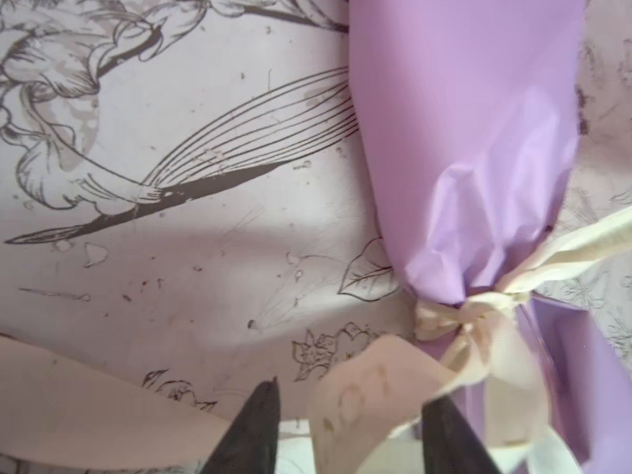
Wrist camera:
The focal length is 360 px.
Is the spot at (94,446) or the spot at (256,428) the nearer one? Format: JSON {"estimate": "spot at (256,428)"}
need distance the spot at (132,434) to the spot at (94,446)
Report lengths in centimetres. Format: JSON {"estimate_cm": 1.0}
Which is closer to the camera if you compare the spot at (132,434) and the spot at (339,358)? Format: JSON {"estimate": "spot at (132,434)"}
